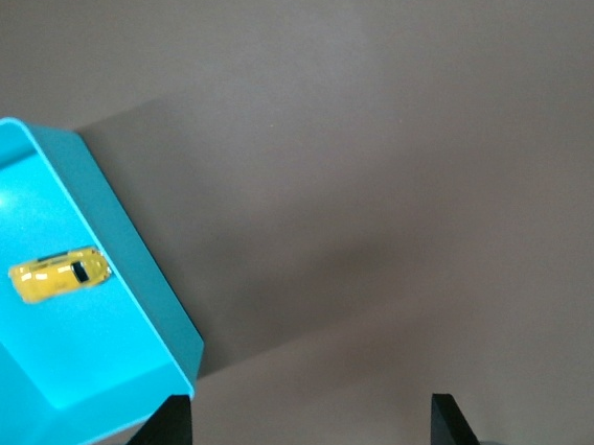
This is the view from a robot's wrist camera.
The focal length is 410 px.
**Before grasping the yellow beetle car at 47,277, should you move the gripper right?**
No.

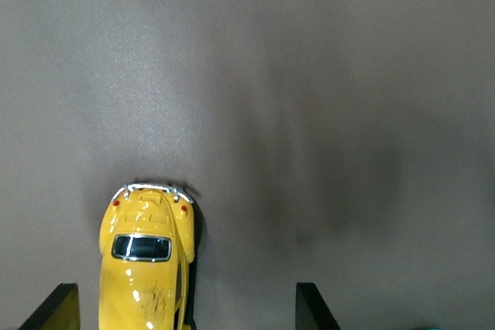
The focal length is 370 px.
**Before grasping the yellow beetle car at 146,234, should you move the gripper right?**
No.

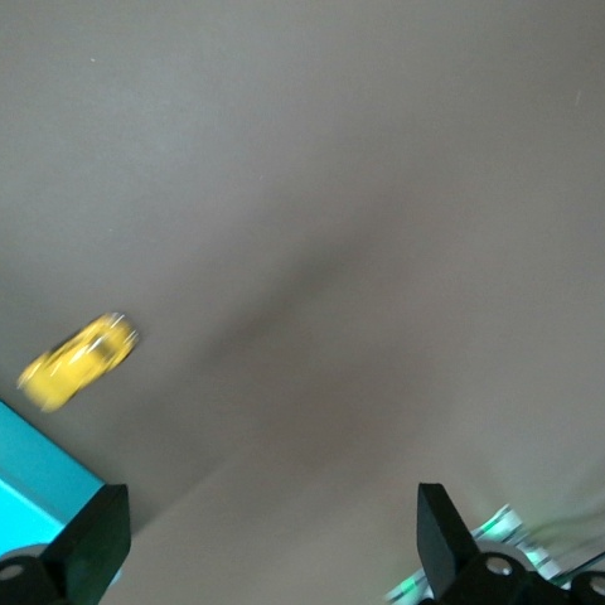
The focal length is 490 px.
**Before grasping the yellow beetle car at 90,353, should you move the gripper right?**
No.

